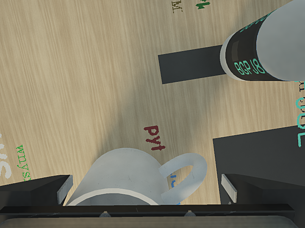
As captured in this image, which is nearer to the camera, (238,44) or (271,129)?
(238,44)

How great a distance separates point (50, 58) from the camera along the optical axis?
7.97 inches

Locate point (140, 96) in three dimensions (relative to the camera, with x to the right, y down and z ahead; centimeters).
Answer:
(-1.0, -1.6, 20.8)

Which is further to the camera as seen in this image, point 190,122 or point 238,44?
point 190,122

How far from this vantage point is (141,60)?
20.4 cm

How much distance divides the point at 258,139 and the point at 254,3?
12.0 centimetres

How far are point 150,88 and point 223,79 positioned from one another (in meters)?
0.066

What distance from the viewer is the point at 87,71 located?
20.5cm

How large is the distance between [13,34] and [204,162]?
0.189m

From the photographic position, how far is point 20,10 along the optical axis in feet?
0.645

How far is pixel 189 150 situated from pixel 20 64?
0.554ft

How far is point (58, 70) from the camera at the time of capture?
0.669 ft

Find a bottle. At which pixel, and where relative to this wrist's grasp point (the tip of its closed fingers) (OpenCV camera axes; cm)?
[268, 47], offset (6.4, -7.7, -2.6)

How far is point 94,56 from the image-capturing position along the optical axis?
0.203 metres

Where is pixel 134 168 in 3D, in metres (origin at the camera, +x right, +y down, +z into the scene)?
(-0.013, 0.040, 0.168)

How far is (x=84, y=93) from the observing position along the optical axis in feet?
0.680

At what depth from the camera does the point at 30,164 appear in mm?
216

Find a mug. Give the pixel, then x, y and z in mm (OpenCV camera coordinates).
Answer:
(137,179), at (-10, 43, 152)
